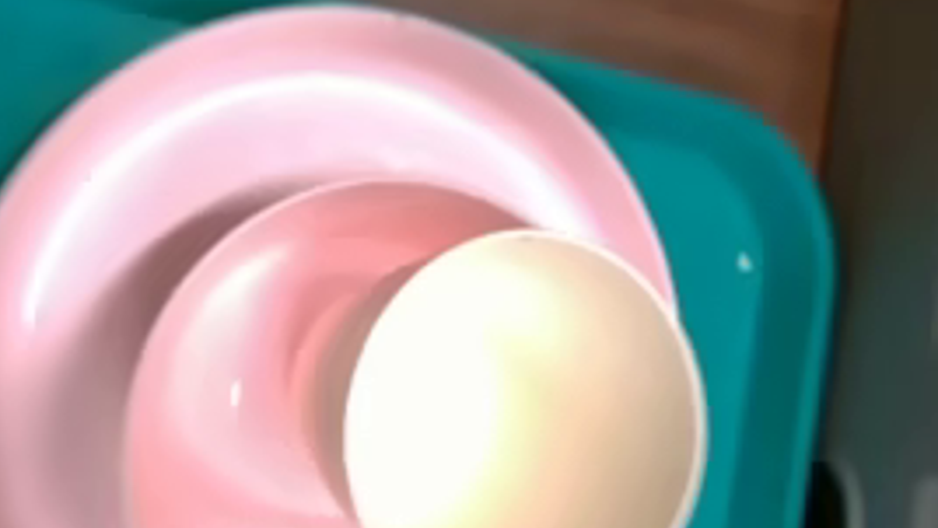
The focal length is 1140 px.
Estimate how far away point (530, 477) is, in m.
0.304
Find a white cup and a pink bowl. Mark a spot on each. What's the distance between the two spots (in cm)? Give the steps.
White cup: pixel (523, 407), depth: about 30.7 cm
Pink bowl: pixel (243, 368), depth: about 28.1 cm
Difference in the image plane: about 7.3 cm
Depth difference = 30.7 - 28.1 = 2.6 cm
Distance = sqrt(difference in the image plane^2 + depth difference^2) = sqrt(7.3^2 + 2.6^2) = 7.7 cm
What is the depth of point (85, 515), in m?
0.272
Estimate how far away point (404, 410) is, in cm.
29.9
